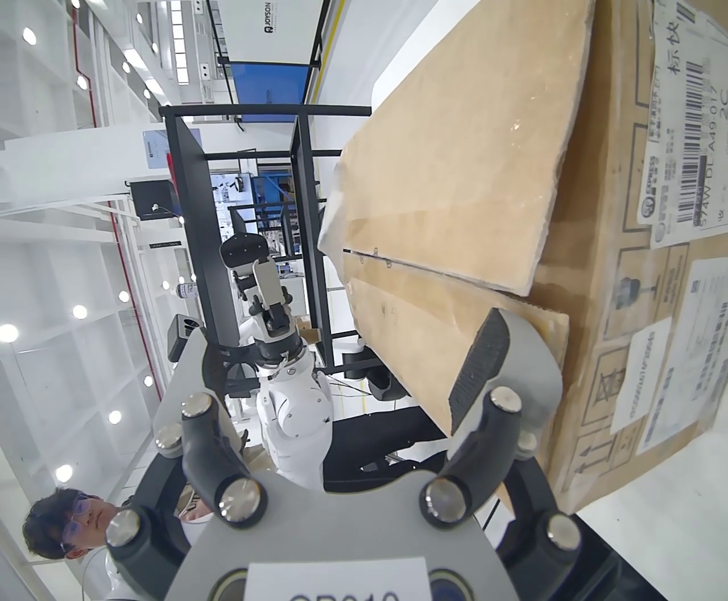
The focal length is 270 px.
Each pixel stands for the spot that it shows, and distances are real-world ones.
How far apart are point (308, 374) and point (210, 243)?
2.299ft

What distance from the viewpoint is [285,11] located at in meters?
2.168

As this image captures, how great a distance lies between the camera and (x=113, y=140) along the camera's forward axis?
315.5 centimetres

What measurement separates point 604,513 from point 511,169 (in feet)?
1.118

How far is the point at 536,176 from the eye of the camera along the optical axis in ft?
0.247

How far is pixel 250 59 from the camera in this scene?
2582 millimetres

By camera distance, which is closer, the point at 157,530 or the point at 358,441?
the point at 157,530

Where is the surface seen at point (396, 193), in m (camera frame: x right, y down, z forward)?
(0.026, -0.067, 0.166)

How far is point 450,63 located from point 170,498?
179 mm

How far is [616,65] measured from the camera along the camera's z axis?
0.233 feet

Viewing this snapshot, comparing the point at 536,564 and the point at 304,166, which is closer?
the point at 536,564

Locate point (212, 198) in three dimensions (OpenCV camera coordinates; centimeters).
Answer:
(-51.2, -39.0, 99.9)

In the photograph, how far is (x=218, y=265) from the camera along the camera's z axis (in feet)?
3.079

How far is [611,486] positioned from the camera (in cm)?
13.1

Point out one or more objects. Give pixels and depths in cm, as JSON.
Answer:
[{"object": "box", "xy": [455, 143], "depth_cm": 10.9}]

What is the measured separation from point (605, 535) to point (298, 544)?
35.4cm

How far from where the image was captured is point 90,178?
3225 mm

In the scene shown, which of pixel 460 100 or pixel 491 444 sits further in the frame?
pixel 460 100
